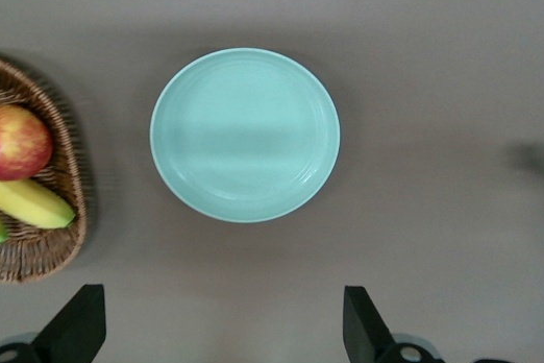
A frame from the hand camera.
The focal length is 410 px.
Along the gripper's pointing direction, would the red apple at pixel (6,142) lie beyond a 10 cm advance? yes
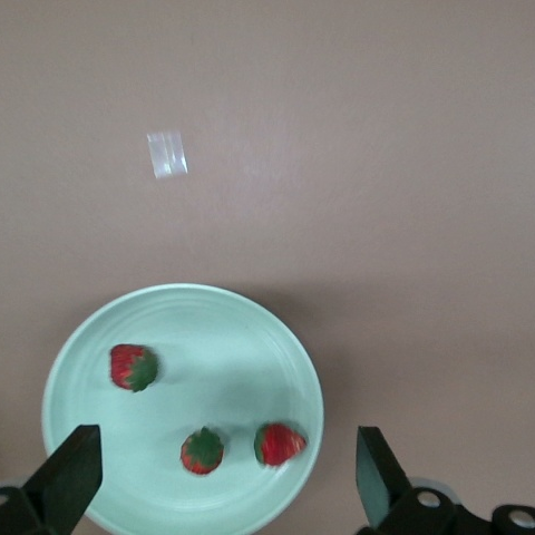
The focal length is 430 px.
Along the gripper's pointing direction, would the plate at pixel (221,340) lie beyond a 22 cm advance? no
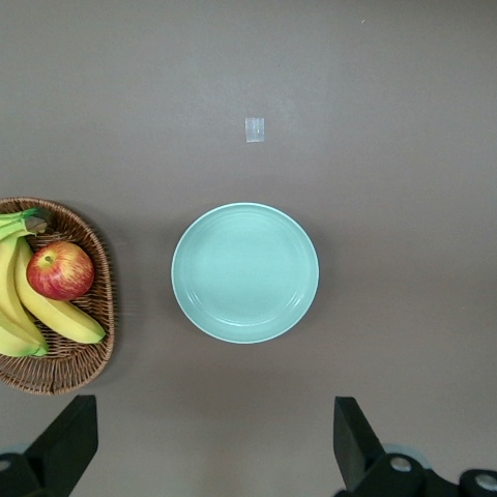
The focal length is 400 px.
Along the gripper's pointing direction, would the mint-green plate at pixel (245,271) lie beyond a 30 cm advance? yes
